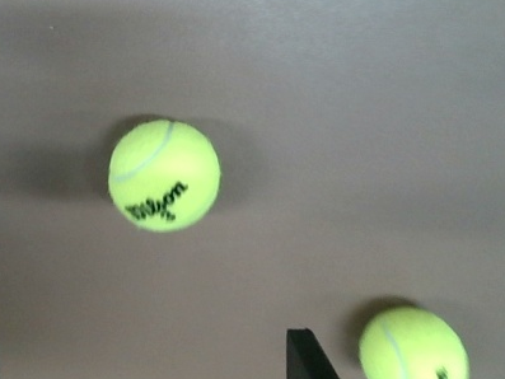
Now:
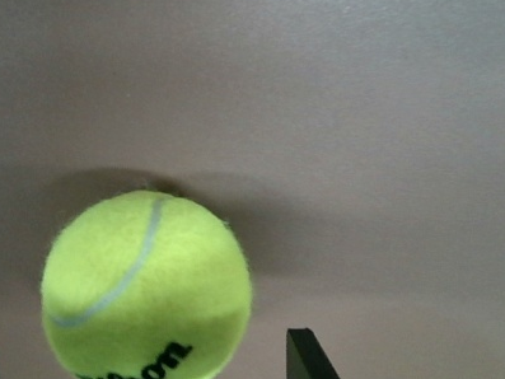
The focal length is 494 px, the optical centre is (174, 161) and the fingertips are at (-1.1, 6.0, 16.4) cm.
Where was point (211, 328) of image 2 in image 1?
[198, 181]
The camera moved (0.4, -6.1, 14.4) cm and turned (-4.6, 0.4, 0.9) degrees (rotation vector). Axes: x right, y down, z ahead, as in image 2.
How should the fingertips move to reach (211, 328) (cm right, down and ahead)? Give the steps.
In image 1: (198, 181)
Lens distortion: small
With the camera's turn undone = (198, 181) rotated by (4.6, -0.4, -0.9) degrees = (195, 141)
Shift in y = 141 - 328 = -187 px
Pixels from centre = 141 - 161 = -20 px
Depth = (focal length · move down - pixels from centre · move ahead) / shift = (494 · (-6.1) - (-20) · 14.4) / (-187) = (-3013.4 - (-288)) / (-187) = -2725.4 / (-187) = 14.6 cm
Right of the camera = (x - centre x) · depth / focal length = (211 - 174) · 14.6 / 494 = 1.1 cm
Down from the camera = (y - centre y) · depth / focal length = (328 - 161) · 14.6 / 494 = 4.9 cm
From the fingertips = (right, down, depth) - fingertips = (1.1, 4.9, 14.6) - (-1.1, 6.0, 16.4) = (2.2, -1.1, -1.8) cm
If I closed now, would that point be between the fingertips? maybe
